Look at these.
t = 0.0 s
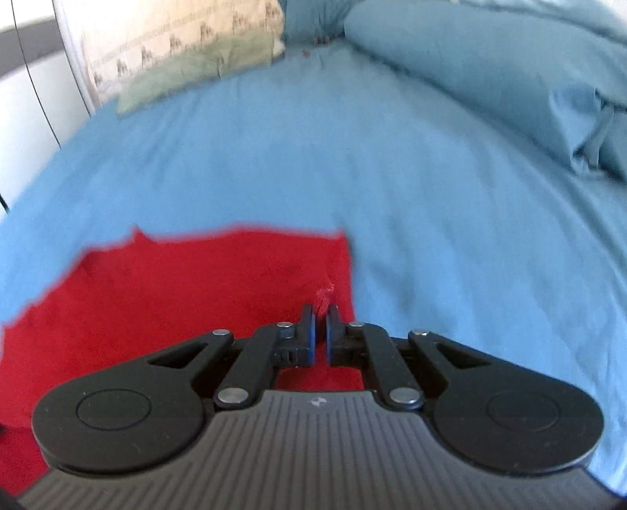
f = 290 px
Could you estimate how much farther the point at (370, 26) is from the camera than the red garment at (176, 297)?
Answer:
Approximately 44.5 cm.
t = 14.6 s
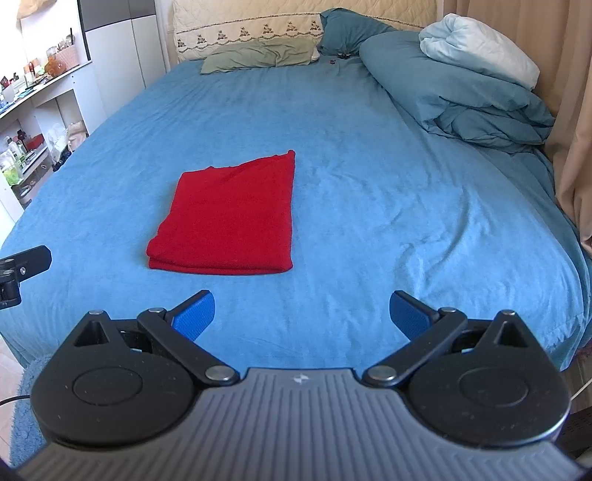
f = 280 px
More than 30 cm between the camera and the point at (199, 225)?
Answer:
Yes
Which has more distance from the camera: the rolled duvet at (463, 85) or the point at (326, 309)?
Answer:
The rolled duvet at (463, 85).
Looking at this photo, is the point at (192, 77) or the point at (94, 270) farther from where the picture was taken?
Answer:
I think the point at (192, 77).
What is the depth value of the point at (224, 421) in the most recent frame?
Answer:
4.4 cm.
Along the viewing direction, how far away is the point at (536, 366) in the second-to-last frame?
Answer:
About 15.8 cm.
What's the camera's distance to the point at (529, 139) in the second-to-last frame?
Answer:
I'd estimate 32.2 cm.
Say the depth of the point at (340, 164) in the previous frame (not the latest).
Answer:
Depth: 36.3 cm.
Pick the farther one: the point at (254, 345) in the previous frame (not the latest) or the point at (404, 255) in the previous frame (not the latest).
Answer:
I think the point at (404, 255) in the previous frame (not the latest).
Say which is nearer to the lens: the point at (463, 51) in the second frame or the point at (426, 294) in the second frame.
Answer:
Pretty sure it's the point at (426, 294) in the second frame.
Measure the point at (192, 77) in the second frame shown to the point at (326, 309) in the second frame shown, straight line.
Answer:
They're about 156.5 cm apart.
